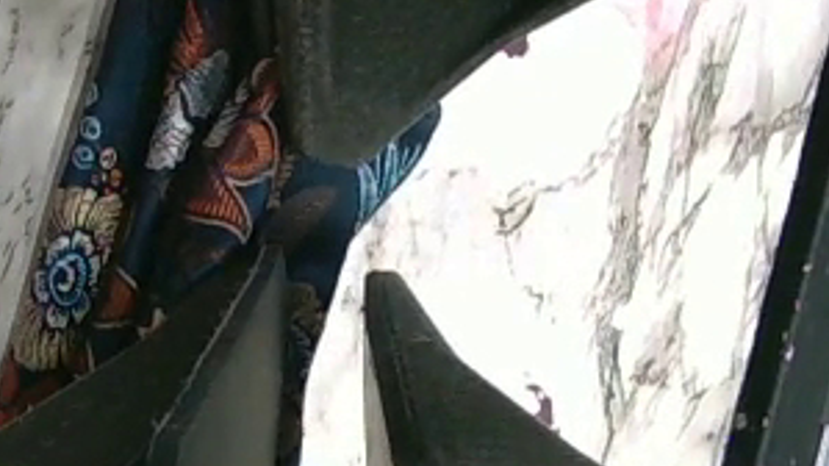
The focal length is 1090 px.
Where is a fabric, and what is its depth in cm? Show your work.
Location: (184, 173)
Edges: (78, 115), (365, 219)
Size in pixels = √((365 - 78)² + (219 - 115)²) = 305 px
Actual size ≈ 4.2 cm
Depth = focal length · actual size / size in pixels = 1090 · 4.2 / 305 = 15.0 cm
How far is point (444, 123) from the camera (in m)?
0.191
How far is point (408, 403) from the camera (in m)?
0.092
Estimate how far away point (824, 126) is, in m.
0.326
